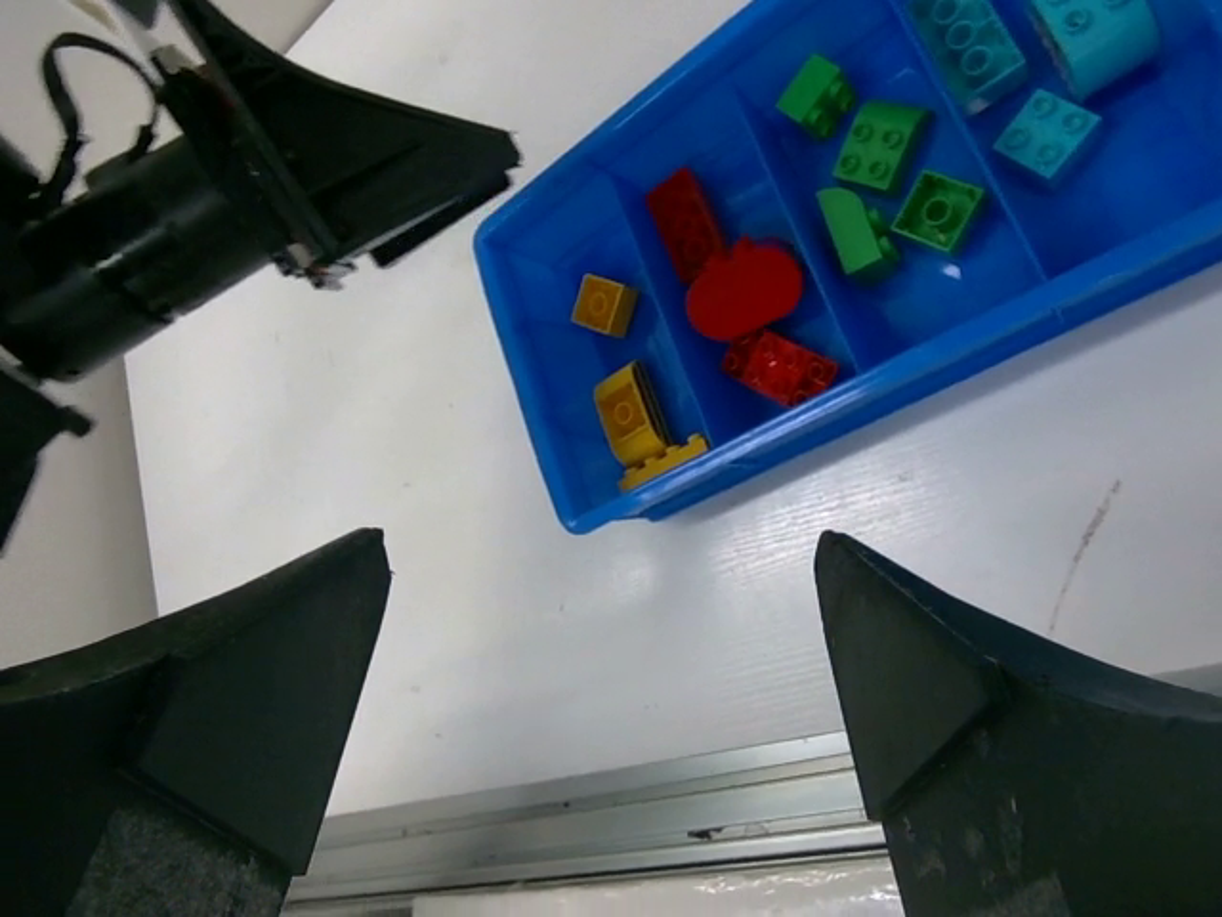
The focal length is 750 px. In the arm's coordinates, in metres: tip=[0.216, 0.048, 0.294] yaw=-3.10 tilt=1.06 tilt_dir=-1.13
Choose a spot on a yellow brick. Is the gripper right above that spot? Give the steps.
Yellow brick: at (604, 306)
Spot straight below the gripper: (934, 518)
Error right in the image ≈ -0.185 m
Error up in the image ≈ 0.129 m
Image right, in the arm's axes = (cos(yaw), sin(yaw)) = (cos(-3.10), sin(-3.10)) = (-0.999, -0.042)
Image up, in the arm's axes = (-sin(yaw), cos(yaw)) = (0.042, -0.999)
Move = error right * image right + error up * image up = -0.185 * (-0.999, -0.042) + 0.129 * (0.042, -0.999) = (0.190, -0.121) m
New position = tip + move = (0.216, 0.048) + (0.190, -0.121) = (0.406, -0.073) m
Length of the move = sqrt(0.190^2 + (-0.121)^2) = 0.225 m
Lined up (within 0.02 m)? 0.225 >= 0.02, so no
